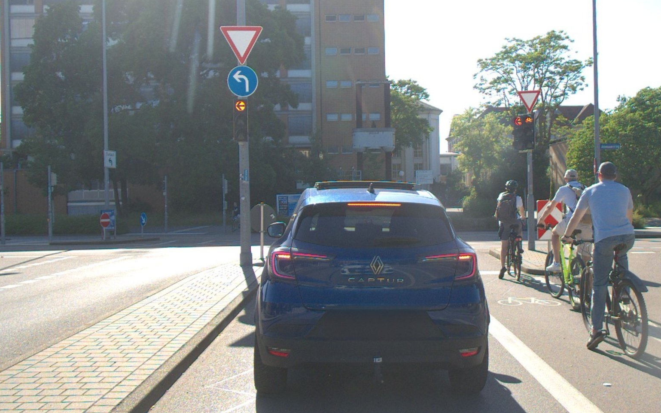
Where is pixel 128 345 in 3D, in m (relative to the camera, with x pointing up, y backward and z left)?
(-1.22, -6.53, 1.86)

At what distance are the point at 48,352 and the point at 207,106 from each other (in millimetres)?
45580

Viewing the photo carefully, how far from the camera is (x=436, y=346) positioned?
15.8 ft

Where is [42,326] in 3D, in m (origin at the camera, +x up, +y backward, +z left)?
(-1.35, -8.41, 3.39)

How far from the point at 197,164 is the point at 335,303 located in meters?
47.4

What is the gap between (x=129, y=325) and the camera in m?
7.56

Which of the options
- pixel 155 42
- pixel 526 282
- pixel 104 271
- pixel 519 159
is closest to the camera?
pixel 526 282

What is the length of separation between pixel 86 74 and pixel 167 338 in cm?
4698

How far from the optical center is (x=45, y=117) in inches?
2010

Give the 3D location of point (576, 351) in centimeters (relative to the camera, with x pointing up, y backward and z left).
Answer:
(-137, -678, -244)

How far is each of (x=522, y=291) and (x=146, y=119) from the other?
4342cm

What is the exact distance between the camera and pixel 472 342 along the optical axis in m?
4.85

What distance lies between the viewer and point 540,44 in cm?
6438

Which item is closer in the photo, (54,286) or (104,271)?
(54,286)

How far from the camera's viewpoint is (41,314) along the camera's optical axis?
9298 mm

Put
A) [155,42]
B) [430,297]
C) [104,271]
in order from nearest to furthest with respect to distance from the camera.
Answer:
[430,297] < [104,271] < [155,42]

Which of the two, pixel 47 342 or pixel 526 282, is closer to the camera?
pixel 47 342

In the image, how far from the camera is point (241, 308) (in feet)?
29.5

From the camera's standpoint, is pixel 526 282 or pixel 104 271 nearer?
pixel 526 282

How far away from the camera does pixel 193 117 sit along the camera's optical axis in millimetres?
50850

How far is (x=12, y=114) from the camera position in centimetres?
7967

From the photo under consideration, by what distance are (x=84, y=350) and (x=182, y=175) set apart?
46.5 meters

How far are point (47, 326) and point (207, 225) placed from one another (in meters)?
42.1
